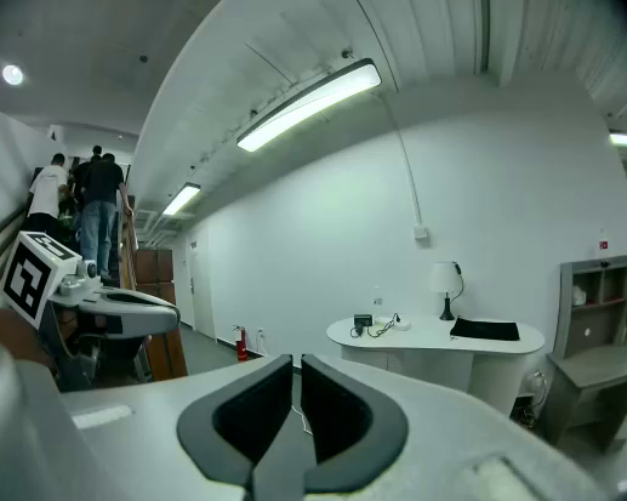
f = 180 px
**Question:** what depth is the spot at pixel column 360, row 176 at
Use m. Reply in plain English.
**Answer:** The distance from the camera to the spot at pixel column 360, row 176 is 1.44 meters.

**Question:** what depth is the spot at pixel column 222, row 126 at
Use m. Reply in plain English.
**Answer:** The distance from the camera to the spot at pixel column 222, row 126 is 1.51 meters.

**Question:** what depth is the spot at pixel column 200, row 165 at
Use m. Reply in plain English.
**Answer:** The distance from the camera to the spot at pixel column 200, row 165 is 1.96 meters.

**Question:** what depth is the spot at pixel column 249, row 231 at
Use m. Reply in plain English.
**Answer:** The distance from the camera to the spot at pixel column 249, row 231 is 2.20 meters.

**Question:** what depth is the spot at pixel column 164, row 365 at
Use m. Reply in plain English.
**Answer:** The distance from the camera to the spot at pixel column 164, row 365 is 0.56 meters.

